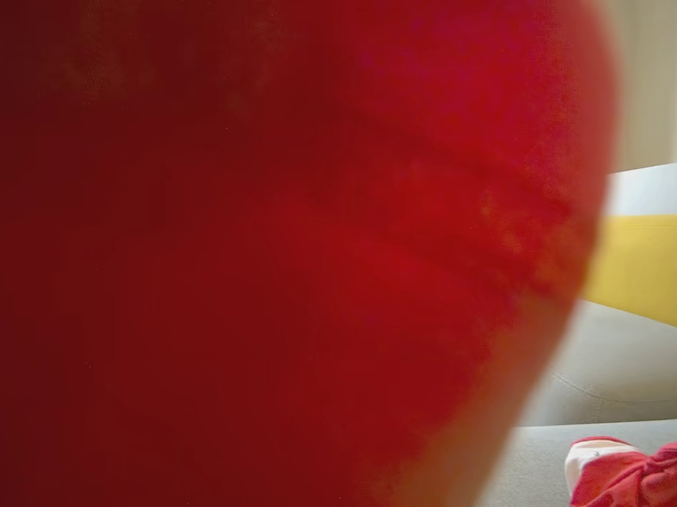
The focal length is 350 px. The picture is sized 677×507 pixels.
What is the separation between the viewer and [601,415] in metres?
0.67

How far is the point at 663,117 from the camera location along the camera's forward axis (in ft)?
6.04

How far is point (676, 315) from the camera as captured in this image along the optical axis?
3.499 feet

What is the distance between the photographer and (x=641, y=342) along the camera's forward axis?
0.86 metres

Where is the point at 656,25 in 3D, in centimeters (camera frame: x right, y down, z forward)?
(162.6, -117.1, 187.3)

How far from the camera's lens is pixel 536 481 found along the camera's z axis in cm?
41.2

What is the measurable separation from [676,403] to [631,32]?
2.25 meters

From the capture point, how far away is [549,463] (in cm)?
44.3

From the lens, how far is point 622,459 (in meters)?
0.31

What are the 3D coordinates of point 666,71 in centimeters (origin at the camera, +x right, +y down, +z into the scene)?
(161.8, -90.4, 181.9)

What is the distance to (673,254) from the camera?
110.0cm

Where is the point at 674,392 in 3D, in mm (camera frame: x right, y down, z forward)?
(620, 257, 685)

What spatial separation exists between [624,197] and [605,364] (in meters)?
1.15

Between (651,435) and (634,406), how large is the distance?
8.57 inches

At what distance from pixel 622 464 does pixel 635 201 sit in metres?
1.62

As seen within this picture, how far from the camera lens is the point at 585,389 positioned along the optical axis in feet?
2.35
